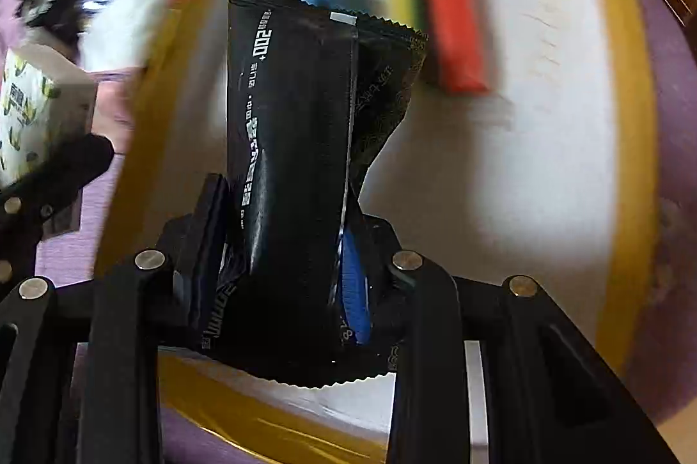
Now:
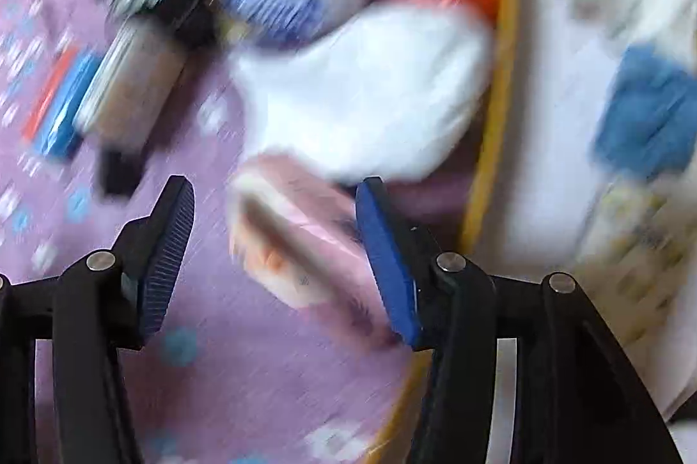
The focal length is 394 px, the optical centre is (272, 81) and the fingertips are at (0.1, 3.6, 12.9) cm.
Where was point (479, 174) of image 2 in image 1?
[145, 81]
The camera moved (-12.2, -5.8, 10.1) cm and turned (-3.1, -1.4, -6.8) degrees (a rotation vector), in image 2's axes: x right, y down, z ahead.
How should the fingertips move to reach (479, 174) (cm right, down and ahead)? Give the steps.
In image 1: (145, 81)
Lens distortion: too large to triangulate
Depth by eye: about 11.2 cm
Right of the camera: about 6.7 cm
Down from the camera: about 3.0 cm
Offset = (right, down, depth) - fingertips = (6.7, 3.0, 11.2) - (0.1, 3.6, 12.9) = (6.6, -0.6, -1.7) cm
Between the fingers? no
